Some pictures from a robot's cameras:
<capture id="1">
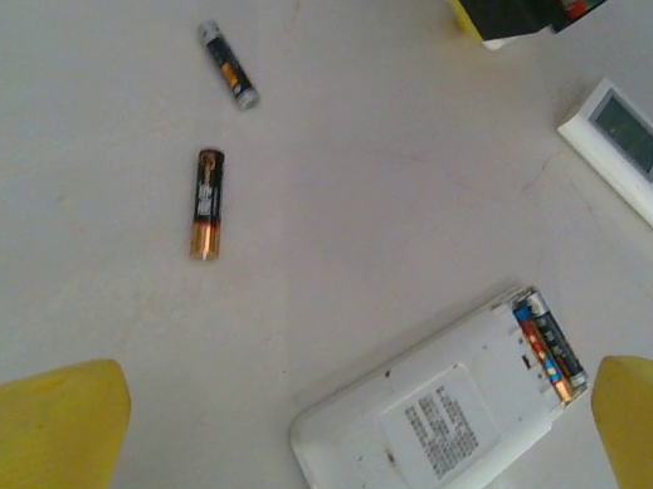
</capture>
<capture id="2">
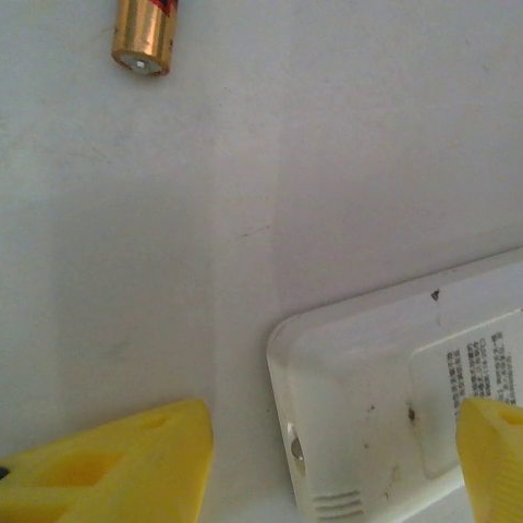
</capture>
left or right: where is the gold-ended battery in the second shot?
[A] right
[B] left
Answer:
[B]
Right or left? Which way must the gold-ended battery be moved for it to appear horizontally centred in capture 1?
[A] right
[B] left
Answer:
[A]
